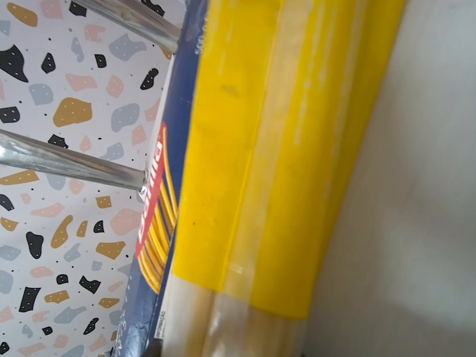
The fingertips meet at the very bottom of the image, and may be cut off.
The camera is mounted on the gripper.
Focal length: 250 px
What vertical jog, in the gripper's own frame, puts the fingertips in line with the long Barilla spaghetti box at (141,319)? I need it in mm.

down: 33mm

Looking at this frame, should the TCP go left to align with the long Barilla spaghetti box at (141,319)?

yes

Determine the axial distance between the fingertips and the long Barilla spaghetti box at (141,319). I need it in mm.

42mm

